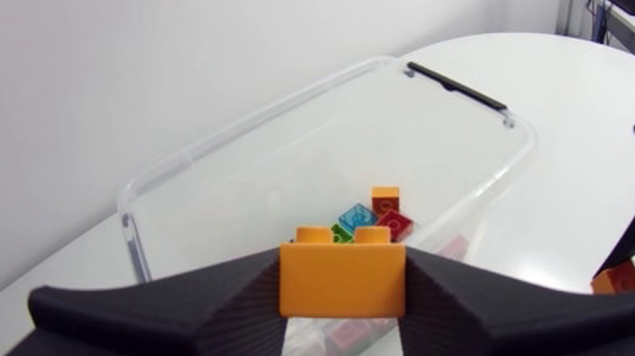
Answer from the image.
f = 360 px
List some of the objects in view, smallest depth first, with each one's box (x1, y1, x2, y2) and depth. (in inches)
1. red toy brick: [377, 210, 413, 242]; 15.0 in
2. blue toy brick: [339, 204, 377, 234]; 15.7 in

